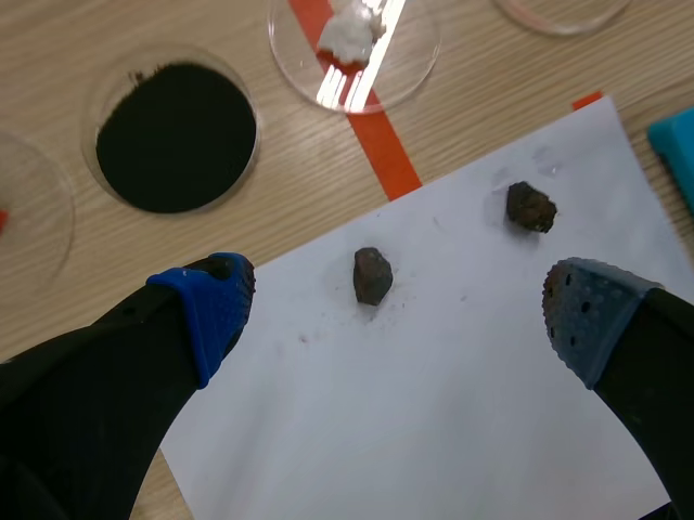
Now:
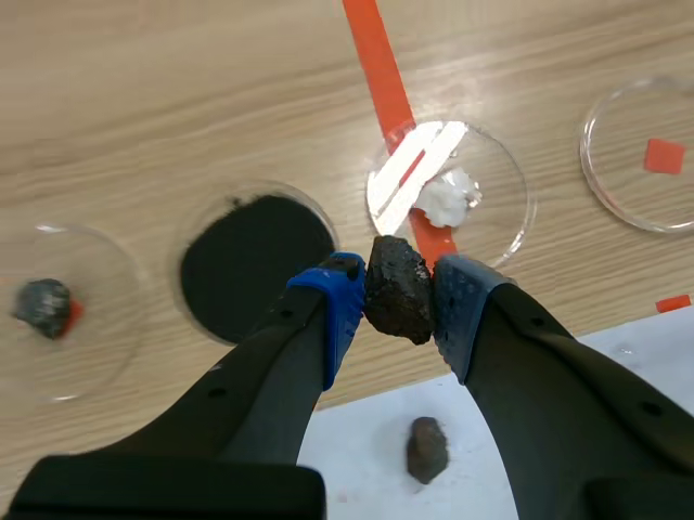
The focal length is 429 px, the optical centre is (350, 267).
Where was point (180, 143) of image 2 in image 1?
[63, 24]
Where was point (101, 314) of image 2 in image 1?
[27, 215]
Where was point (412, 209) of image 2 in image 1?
[320, 50]
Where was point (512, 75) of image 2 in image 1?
out of view
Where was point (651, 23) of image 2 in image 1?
out of view
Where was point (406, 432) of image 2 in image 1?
[352, 266]
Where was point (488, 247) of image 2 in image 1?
[402, 77]
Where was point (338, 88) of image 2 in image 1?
out of view
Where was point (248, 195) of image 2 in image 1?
[151, 68]
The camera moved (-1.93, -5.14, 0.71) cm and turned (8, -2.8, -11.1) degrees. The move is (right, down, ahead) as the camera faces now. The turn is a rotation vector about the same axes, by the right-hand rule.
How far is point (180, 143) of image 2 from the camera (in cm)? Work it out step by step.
Same point in image 1: (63, 24)
Lens distortion: small
With the camera's turn undone = (63, 24) rotated by (-8, 2.8, 11.1) degrees = (152, 60)
Parallax in y = 60 − 143 = -83 px
Pixels from centre = 60 − 267 = -207 px
Depth = (focal length × move down − pixels from centre × move ahead) / parallax = (429 × (-5.14) − (-207) × 0.71) / (-83) = (-2205.06 − (-146.97)) / (-83) = -2058.09 / (-83) = 24.8 cm
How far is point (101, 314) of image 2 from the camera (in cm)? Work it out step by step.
Same point in image 1: (27, 215)
Lens distortion: small
With the camera's turn undone = (27, 215) rotated by (-8, 2.8, 11.1) degrees = (73, 219)
Parallax in y = 219 − 314 = -95 px
Pixels from centre = 219 − 267 = -48 px
Depth = (focal length × move down − pixels from centre × move ahead) / parallax = (429 × (-5.14) − (-48) × 0.71) / (-95) = (-2205.06 − (-34.08)) / (-95) = -2170.98 / (-95) = 22.9 cm
